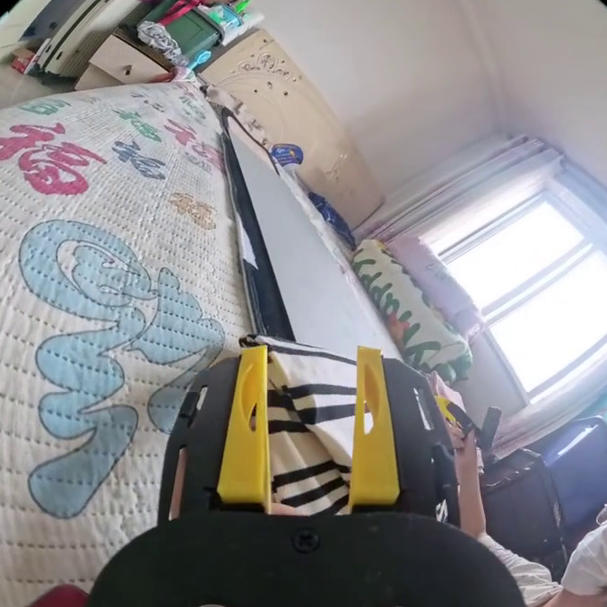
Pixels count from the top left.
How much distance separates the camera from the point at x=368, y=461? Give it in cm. Looks like 6.3 centimetres.
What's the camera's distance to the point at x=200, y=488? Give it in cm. It's 5.5 centimetres away.
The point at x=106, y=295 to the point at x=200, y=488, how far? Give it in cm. That's roughly 15.2 centimetres.
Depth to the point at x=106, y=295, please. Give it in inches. It's 5.7 inches away.
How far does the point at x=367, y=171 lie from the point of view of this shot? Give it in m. Its depth is about 2.485 metres.
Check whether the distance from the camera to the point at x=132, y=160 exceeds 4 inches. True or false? true
